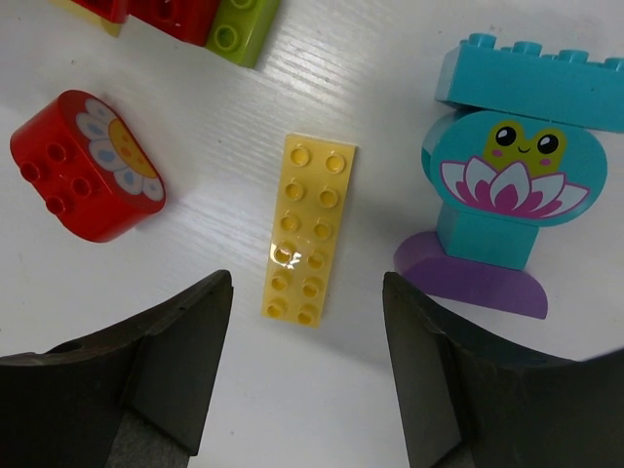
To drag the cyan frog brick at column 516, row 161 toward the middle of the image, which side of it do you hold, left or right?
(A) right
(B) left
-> B
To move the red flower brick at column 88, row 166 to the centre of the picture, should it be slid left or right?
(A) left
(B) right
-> B
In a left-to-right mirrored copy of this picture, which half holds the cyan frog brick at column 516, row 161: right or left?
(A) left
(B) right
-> A
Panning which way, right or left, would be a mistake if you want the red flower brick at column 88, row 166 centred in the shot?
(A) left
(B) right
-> B
